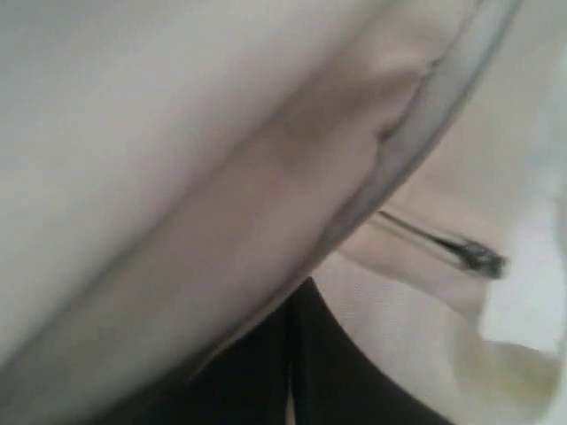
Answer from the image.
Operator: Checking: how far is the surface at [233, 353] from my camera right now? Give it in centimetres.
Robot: 7.9 centimetres
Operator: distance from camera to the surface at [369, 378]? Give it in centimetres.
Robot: 7.2 centimetres
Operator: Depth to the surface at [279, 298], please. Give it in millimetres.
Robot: 101 millimetres
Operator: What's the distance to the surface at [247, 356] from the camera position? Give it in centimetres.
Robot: 7.8 centimetres
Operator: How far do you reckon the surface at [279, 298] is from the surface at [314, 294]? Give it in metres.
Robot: 0.008 metres
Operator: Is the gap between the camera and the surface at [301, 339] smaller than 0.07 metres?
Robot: no
